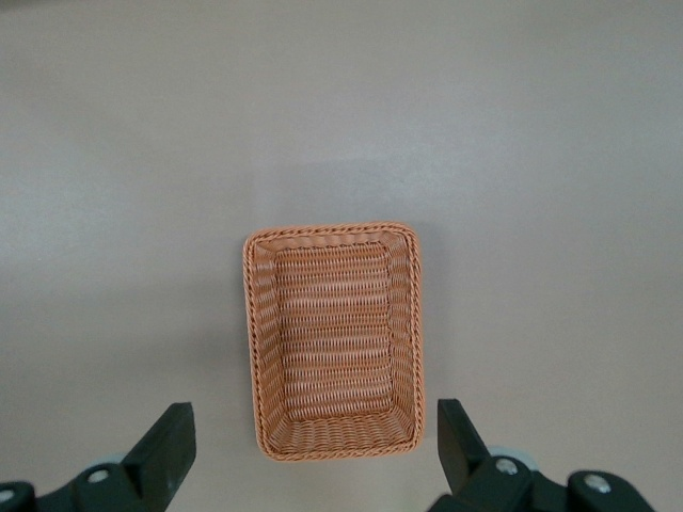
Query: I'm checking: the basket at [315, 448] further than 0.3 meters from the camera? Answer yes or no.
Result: Yes
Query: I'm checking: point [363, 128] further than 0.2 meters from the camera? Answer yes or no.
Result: Yes
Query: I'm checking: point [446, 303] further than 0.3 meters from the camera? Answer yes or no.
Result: Yes
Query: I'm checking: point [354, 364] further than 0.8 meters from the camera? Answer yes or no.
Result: No
